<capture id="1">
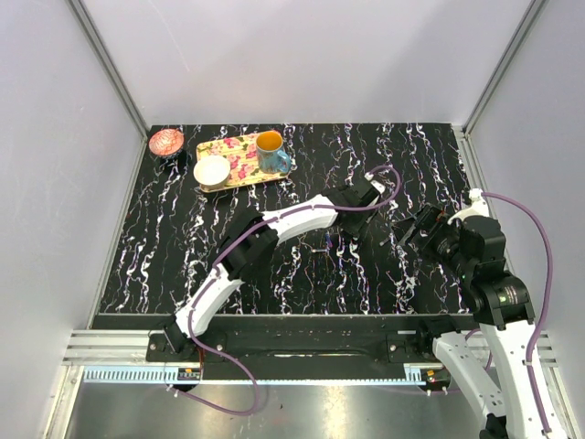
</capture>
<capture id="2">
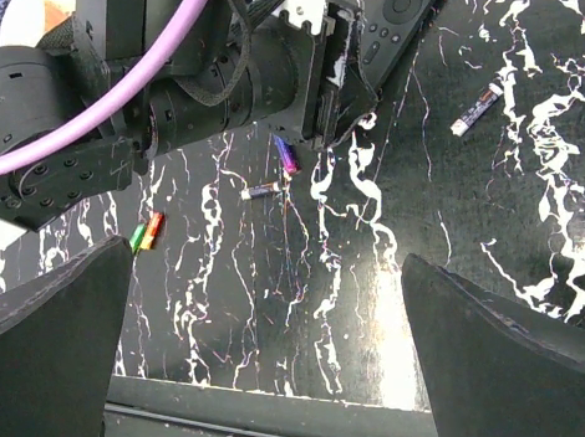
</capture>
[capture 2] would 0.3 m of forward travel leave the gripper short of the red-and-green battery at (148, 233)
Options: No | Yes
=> No
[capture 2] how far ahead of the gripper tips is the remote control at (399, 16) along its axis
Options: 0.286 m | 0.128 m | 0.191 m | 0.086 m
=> 0.286 m
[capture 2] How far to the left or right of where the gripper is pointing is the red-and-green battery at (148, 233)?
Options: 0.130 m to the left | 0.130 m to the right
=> 0.130 m to the left
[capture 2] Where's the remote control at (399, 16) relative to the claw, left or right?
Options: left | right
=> right
